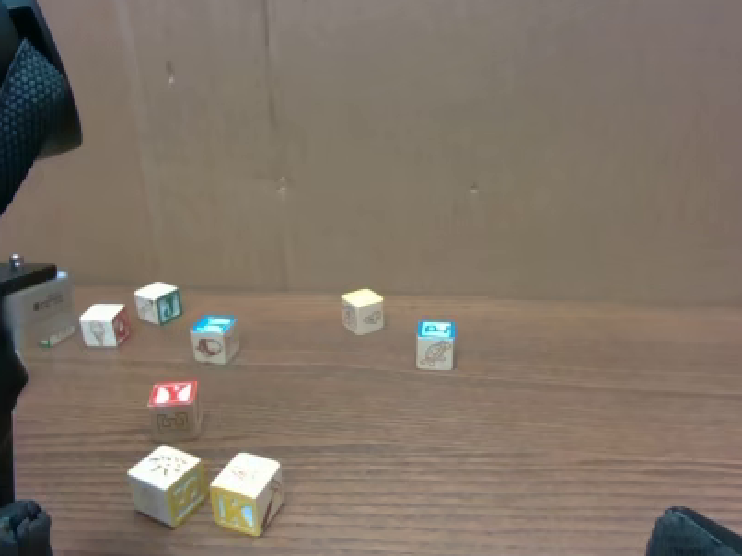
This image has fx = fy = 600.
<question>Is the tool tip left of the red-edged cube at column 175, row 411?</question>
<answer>No.</answer>
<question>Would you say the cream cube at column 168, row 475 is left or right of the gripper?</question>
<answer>left</answer>
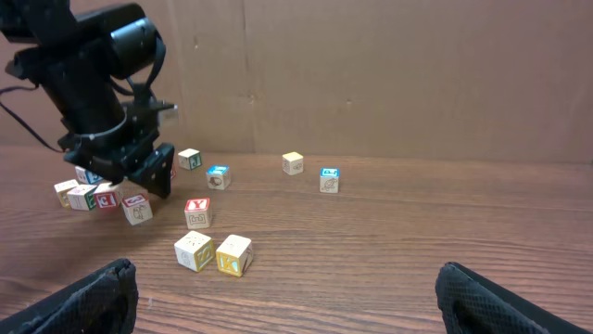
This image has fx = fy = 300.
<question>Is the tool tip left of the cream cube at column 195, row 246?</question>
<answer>No.</answer>
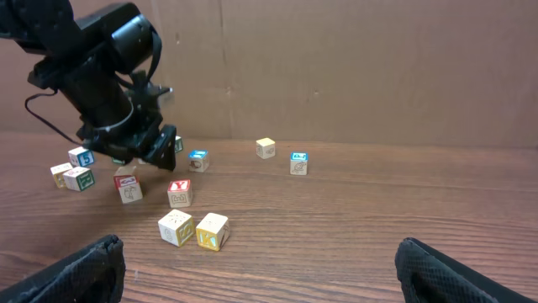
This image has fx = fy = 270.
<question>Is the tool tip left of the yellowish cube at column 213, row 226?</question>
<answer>No.</answer>
